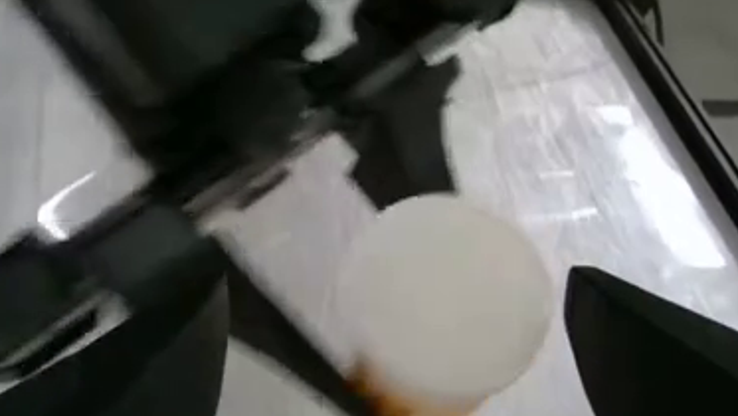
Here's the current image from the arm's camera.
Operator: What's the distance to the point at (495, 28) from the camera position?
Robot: I'd say 0.520 metres.
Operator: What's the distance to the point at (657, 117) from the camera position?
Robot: I'd say 0.504 metres.
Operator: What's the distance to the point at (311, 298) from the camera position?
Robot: I'd say 0.339 metres.
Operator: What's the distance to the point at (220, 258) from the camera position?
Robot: I'd say 0.147 metres.
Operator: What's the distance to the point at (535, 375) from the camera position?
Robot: I'd say 0.345 metres.
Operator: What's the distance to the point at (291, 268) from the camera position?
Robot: I'd say 0.347 metres.
